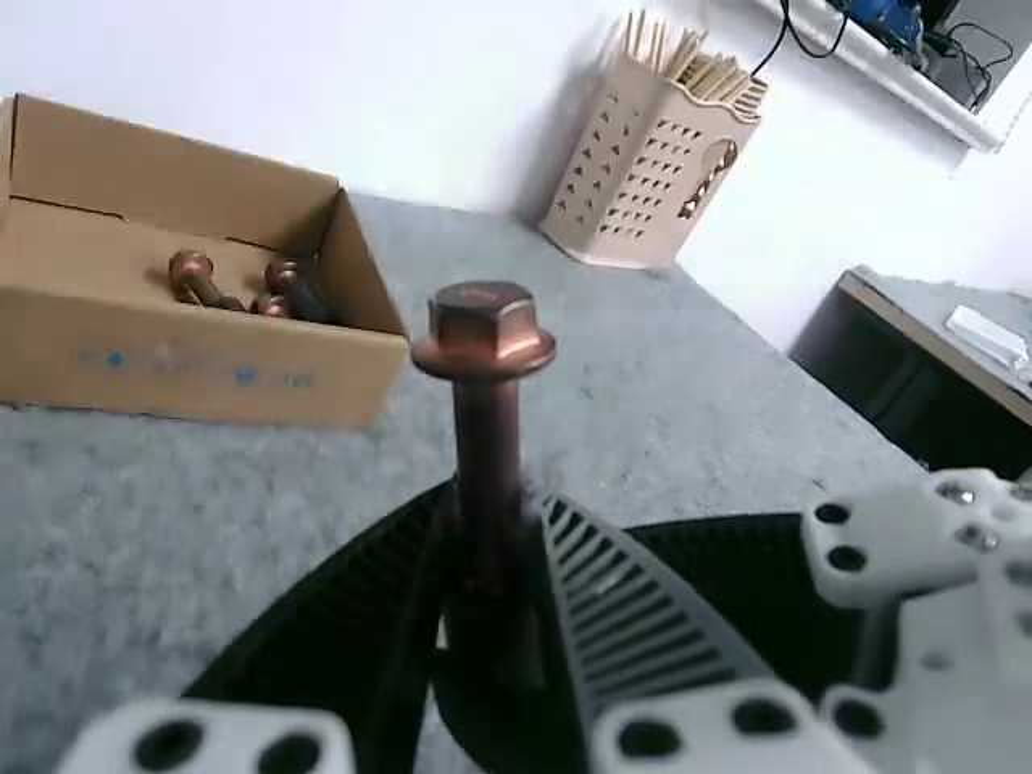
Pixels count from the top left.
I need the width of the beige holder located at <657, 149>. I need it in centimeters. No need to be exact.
13 cm
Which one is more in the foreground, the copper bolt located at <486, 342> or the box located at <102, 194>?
the copper bolt
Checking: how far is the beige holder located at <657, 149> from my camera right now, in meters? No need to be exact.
0.57 m
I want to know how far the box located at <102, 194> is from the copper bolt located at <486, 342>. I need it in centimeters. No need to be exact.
33 cm
